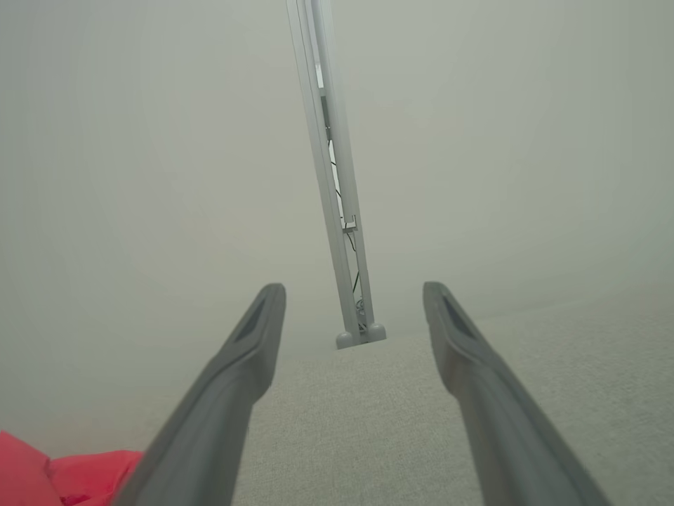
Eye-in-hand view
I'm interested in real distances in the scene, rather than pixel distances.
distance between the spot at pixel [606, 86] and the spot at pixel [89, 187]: 106.8 centimeters.
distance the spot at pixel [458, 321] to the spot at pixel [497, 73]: 76.8 centimeters.
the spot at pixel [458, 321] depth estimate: 8.4 centimeters.
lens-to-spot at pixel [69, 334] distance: 73.3 centimeters.
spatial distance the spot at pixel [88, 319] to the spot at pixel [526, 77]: 103.4 centimeters.
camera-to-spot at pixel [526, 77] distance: 68.8 centimeters.
